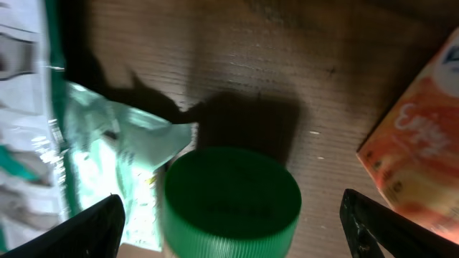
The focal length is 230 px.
Q: On which side, left or right, of the fingers is the small red packet?
[a] right [b] left
A: [a] right
Q: how far from the green-lidded jar are the gripper tips right now
A: 0.5 cm
Q: How far does the hand need to go straight ahead to be even with the small red packet?
[a] 2.5 cm [b] 1.5 cm
A: [b] 1.5 cm
